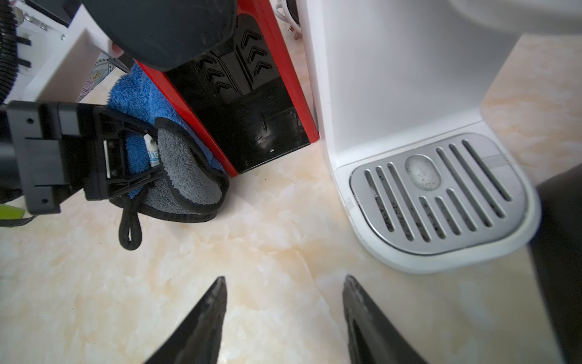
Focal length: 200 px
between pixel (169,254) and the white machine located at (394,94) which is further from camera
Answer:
pixel (169,254)
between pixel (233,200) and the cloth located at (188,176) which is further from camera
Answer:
pixel (233,200)
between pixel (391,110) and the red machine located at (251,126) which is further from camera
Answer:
red machine located at (251,126)
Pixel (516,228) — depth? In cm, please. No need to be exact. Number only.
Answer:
12
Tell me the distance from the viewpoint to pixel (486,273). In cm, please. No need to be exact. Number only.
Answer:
13
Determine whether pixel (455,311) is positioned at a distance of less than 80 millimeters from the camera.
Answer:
no
